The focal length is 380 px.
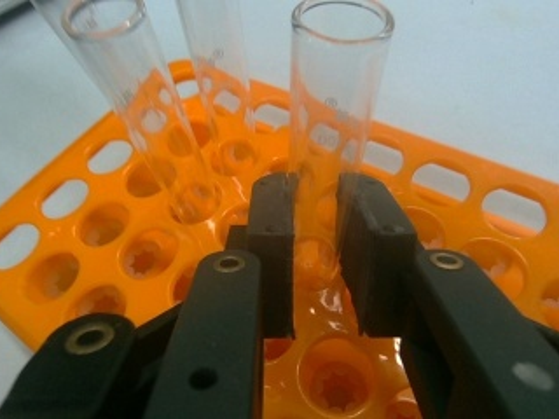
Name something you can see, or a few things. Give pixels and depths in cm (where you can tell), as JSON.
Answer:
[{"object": "clear glass test tube", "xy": [336, 105]}, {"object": "orange tube rack", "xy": [458, 187], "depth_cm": 17.4}]

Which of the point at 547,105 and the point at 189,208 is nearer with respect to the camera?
the point at 189,208

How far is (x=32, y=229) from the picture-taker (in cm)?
19.0

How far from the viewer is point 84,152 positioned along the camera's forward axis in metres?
0.149

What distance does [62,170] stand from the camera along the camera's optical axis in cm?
14.5

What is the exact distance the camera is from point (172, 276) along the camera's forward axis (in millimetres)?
114

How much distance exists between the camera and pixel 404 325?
0.079 metres

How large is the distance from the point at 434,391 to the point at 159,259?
8.9 centimetres

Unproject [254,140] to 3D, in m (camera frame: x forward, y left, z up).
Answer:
(0.140, 0.009, 0.025)

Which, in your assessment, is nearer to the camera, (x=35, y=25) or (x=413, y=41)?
(x=413, y=41)

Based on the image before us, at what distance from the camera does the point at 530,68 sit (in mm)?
212

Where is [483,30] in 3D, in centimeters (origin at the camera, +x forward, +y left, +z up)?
(23.6, -12.9, 11.3)

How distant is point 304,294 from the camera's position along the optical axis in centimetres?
9.3

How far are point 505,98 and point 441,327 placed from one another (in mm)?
188

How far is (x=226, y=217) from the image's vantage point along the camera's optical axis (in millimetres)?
124

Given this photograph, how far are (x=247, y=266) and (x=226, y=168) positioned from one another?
70 mm

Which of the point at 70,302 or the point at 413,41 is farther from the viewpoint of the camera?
the point at 413,41

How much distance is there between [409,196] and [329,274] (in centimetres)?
4.3
